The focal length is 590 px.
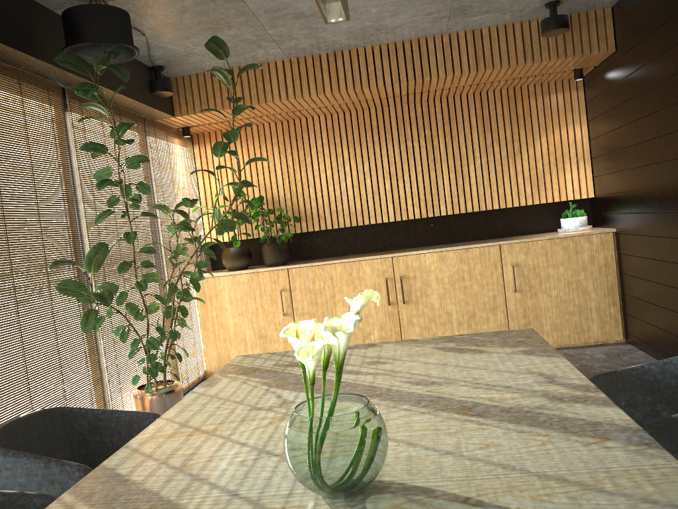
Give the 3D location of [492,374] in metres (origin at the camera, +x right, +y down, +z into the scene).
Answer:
(0.68, 0.53, 2.61)

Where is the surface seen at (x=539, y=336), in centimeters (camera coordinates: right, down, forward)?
(111, 45, 323)

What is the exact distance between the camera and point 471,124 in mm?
7163

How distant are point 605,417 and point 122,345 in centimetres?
437

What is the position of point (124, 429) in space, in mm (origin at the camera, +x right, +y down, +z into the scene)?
(-1091, 889, 2981)

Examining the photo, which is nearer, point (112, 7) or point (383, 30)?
point (112, 7)

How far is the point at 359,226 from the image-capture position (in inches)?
300

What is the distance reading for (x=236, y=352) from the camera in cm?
708

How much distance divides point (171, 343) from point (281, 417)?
10.8 feet

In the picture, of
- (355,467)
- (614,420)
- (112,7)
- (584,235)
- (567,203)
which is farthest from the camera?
(567,203)

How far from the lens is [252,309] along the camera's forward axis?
702 centimetres

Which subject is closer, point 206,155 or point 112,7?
point 112,7

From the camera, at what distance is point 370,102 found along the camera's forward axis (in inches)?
272

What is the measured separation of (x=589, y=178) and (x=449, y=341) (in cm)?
459

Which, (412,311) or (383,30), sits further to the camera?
(412,311)

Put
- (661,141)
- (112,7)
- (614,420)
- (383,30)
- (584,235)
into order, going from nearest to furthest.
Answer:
(614,420)
(112,7)
(661,141)
(383,30)
(584,235)

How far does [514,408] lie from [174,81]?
5.50 metres

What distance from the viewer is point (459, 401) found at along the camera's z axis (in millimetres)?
2291

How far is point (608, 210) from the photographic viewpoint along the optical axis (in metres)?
6.64

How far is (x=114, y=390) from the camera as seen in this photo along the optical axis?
505 cm

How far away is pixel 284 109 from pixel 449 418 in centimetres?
524

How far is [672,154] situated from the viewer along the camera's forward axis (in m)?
4.89

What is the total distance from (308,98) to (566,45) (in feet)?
8.80
